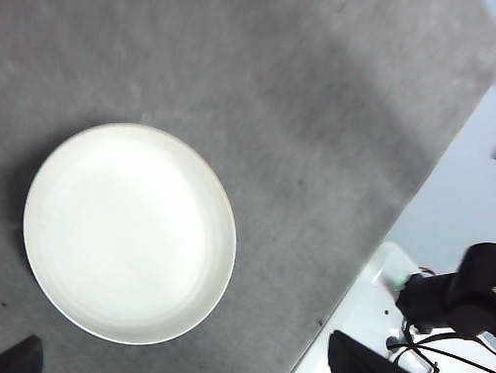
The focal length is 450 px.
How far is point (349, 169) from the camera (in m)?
0.56
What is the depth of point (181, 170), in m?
0.46
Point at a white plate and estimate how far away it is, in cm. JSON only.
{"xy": [130, 237], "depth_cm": 42.9}
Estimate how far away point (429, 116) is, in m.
0.63
